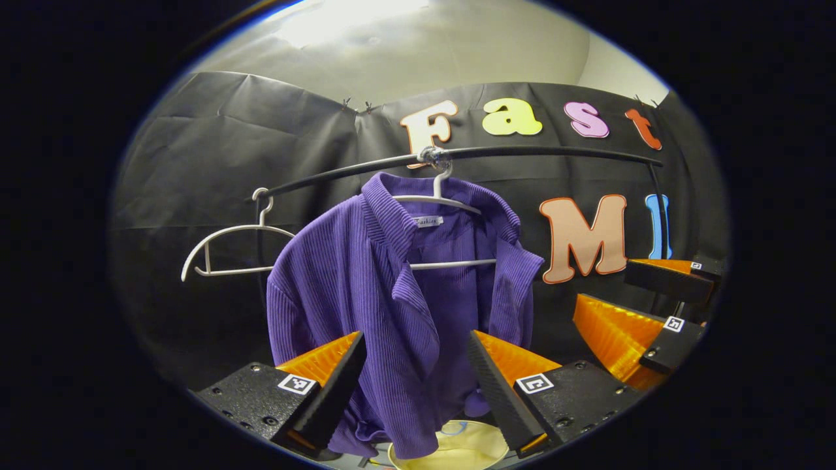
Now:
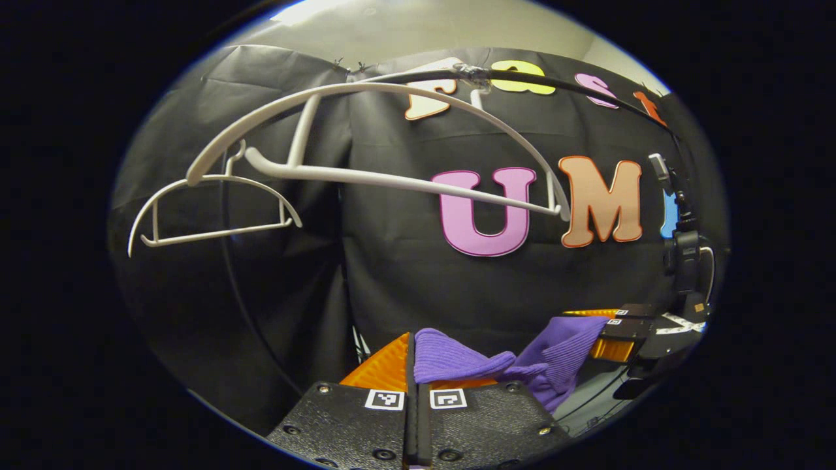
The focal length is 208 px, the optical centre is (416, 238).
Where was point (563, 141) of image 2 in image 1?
[547, 184]
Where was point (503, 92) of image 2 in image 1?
[492, 137]
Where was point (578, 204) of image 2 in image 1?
[558, 244]
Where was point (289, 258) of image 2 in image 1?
hidden
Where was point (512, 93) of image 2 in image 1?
[501, 137]
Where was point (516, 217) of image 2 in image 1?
hidden
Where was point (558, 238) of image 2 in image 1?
[540, 276]
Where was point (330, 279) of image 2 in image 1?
hidden
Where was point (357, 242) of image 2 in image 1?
hidden
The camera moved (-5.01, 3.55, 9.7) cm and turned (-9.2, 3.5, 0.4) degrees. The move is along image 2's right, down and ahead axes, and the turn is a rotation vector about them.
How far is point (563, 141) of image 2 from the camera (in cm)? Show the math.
Same point in image 1: (547, 184)
Lens distortion: too large to triangulate
Depth by eye ≈ 42.1 cm
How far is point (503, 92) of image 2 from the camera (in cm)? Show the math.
Same point in image 1: (492, 137)
Lens distortion: too large to triangulate
Depth by eye ≈ 48.0 cm
